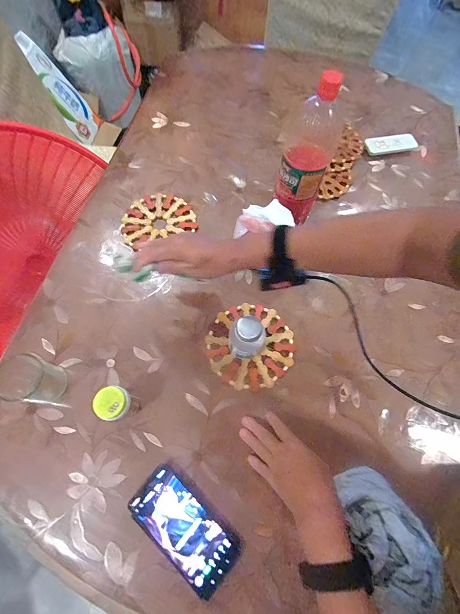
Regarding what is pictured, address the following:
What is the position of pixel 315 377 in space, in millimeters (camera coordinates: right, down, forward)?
(154, 126, 510)

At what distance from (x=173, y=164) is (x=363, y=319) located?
1.900 feet

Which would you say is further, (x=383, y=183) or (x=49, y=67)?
(x=49, y=67)

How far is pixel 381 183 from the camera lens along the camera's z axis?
0.717 metres

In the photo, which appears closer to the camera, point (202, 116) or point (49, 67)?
point (202, 116)

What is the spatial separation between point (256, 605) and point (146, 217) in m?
0.695

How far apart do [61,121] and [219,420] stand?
4.193ft

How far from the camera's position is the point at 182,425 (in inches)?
18.83

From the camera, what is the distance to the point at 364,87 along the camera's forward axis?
2.854 ft

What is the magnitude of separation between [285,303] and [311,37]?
4.140 feet

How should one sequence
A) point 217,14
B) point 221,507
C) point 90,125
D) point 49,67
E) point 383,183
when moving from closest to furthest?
point 221,507 → point 383,183 → point 49,67 → point 90,125 → point 217,14

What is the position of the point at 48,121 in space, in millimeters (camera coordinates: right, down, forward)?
(-669, -682, 1042)

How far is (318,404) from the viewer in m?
0.494

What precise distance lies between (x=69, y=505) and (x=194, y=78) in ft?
3.528

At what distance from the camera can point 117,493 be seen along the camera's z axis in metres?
0.439

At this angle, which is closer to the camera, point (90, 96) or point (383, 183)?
point (383, 183)

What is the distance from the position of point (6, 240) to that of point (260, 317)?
2.454 feet

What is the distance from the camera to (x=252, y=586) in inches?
15.57

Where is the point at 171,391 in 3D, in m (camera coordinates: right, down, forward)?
(-0.103, 0.149, 0.499)

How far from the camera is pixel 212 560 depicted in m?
0.397

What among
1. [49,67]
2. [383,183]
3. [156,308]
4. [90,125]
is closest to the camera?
[156,308]

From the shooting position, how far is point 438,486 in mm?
446

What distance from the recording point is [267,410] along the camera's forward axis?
0.484 meters
